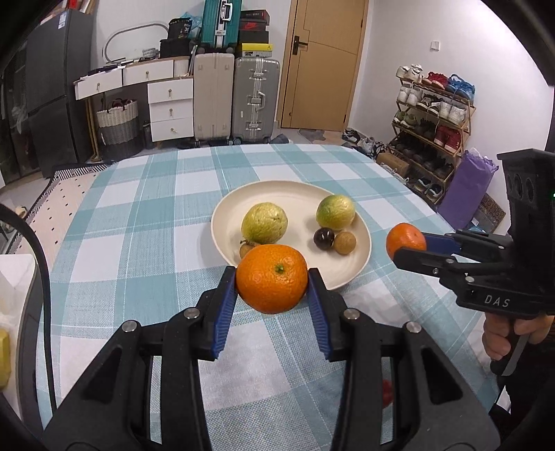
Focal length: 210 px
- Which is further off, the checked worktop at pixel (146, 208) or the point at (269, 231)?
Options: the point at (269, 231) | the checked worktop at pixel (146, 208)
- the checked worktop at pixel (146, 208)
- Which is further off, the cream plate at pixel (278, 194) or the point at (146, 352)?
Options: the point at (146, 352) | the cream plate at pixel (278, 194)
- the cream plate at pixel (278, 194)
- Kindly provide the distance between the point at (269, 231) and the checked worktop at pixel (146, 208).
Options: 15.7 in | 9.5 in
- 9.5 in
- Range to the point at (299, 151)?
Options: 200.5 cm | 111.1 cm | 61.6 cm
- 61.6 cm
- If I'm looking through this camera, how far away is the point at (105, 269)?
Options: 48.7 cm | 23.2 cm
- 23.2 cm
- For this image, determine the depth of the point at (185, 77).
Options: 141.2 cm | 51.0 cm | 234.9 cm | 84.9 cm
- 141.2 cm
